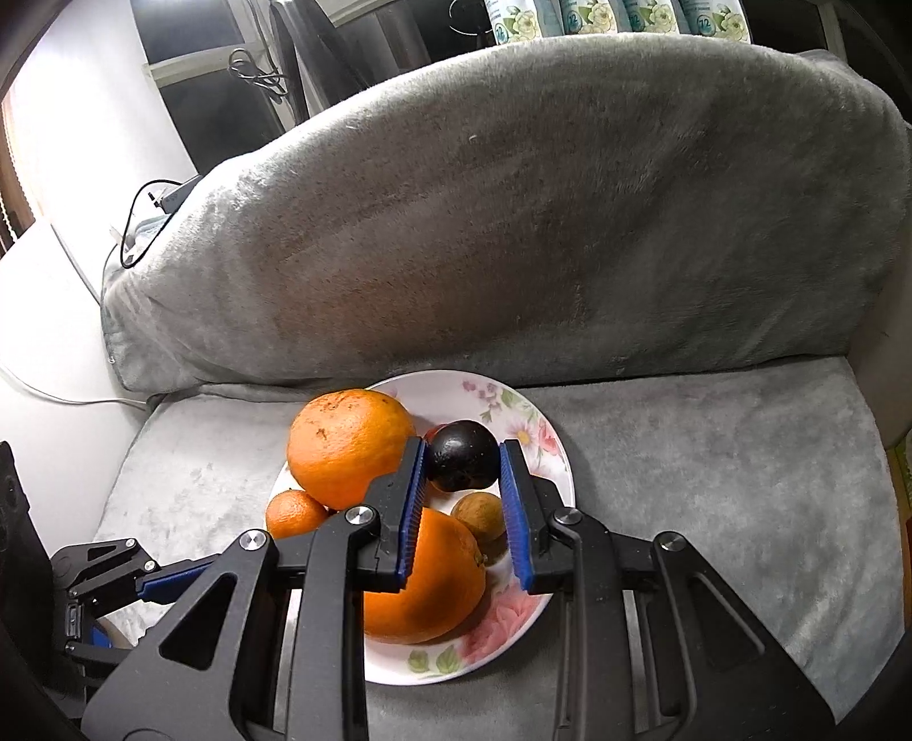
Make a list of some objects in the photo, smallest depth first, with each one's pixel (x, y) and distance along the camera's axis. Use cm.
orange fruit: [446, 582]; 10.8 cm
white floral plate: [505, 613]; 11.5 cm
gray plush blanket: [568, 209]; 13.8 cm
small brown fruit: [481, 512]; 14.9 cm
orange fruit: [339, 442]; 15.0 cm
orange fruit: [290, 512]; 15.4 cm

